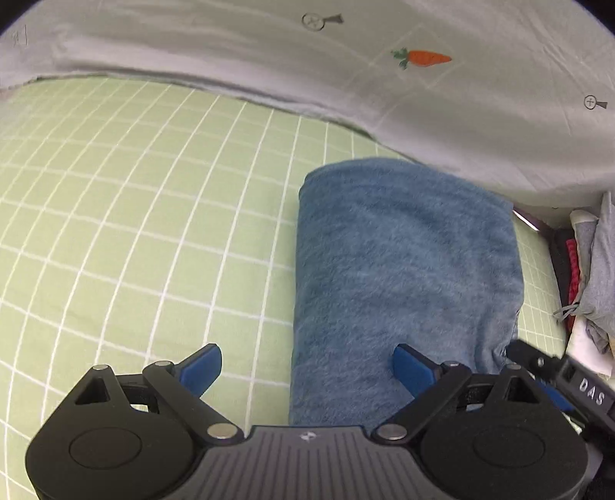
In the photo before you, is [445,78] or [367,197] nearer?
[367,197]

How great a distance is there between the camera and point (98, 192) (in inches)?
7.14

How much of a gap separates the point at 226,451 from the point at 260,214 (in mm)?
195

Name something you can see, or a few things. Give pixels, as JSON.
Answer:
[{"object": "folded jeans", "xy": [403, 284]}]

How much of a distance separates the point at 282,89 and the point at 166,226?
0.851 feet

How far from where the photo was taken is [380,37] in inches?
9.99

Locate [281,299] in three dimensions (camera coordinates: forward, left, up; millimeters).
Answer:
(199, 18, -14)

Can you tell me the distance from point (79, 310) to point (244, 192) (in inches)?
6.23

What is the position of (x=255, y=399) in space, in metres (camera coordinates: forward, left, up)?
(0.164, 0.032, -0.075)

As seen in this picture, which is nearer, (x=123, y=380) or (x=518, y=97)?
(x=123, y=380)

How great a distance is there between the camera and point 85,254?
0.16 m

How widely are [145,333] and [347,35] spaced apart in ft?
1.26

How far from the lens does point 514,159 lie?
13.62 inches

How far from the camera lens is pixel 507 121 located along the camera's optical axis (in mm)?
301

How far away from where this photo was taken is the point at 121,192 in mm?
189

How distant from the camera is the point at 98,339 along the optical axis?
143 millimetres

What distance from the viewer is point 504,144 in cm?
33.7

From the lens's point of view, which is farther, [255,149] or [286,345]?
[255,149]
